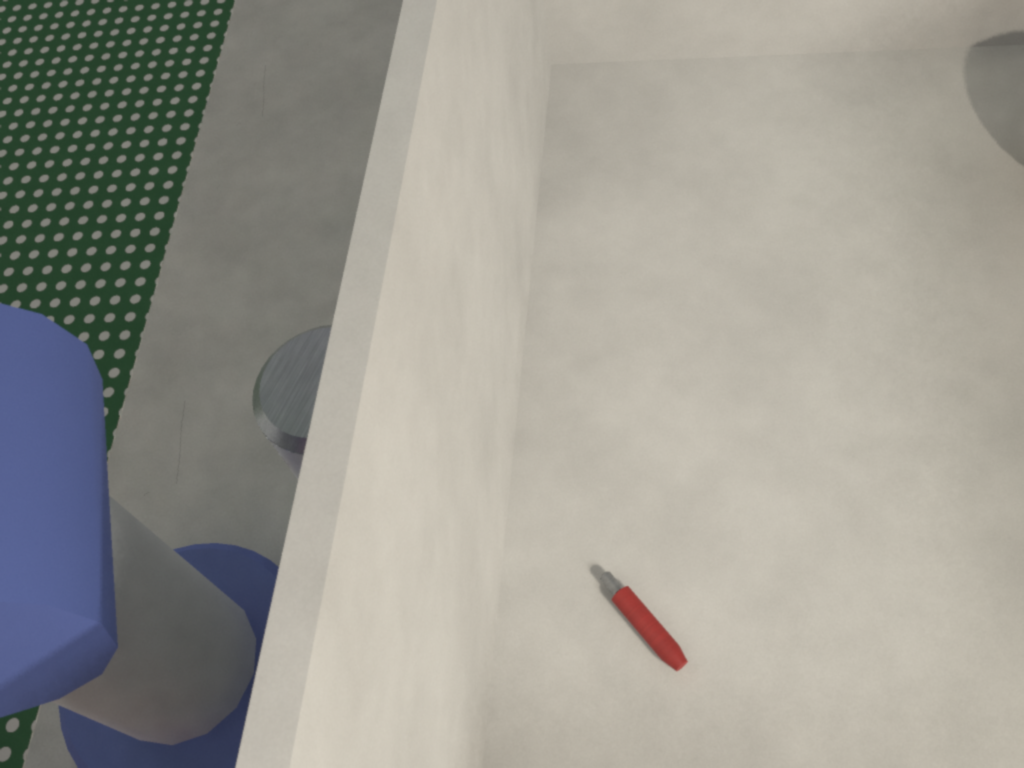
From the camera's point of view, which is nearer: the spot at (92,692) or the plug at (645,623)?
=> The spot at (92,692)
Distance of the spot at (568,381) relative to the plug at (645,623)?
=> 5.1in
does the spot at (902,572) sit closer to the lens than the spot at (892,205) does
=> Yes
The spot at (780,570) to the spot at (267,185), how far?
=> 14.4in
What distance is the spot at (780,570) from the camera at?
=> 16.4in
